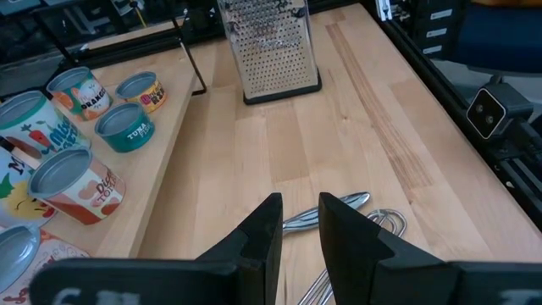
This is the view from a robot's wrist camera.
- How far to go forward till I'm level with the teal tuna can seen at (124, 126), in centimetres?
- 24.3 cm
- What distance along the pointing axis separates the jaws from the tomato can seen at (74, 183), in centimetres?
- 13.2 cm
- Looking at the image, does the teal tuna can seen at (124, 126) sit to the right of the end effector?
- nope
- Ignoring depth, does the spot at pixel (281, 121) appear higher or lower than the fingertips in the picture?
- higher
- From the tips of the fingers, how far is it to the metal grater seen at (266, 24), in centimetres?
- 31.5 cm
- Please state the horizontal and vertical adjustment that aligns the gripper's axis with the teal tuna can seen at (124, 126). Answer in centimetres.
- left by 20.1 cm, then down by 2.9 cm
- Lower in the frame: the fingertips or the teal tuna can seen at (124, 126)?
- the fingertips
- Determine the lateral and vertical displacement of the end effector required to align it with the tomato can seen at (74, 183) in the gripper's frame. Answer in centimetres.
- left by 19.7 cm, then down by 5.5 cm
